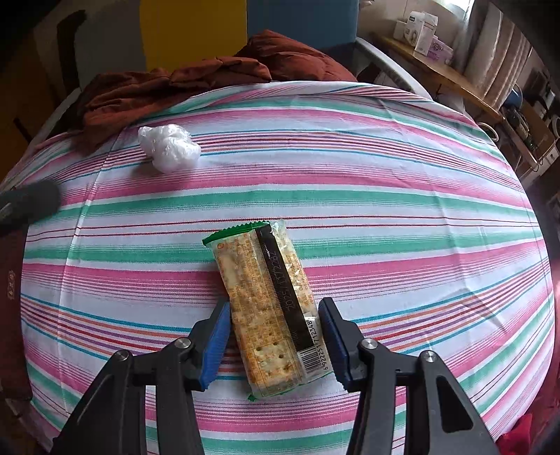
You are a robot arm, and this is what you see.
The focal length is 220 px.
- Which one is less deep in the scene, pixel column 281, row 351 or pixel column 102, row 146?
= pixel column 281, row 351
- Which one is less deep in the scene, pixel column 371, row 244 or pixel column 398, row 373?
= pixel column 398, row 373
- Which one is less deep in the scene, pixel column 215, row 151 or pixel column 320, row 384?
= pixel column 320, row 384
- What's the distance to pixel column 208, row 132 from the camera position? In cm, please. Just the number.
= 19.1
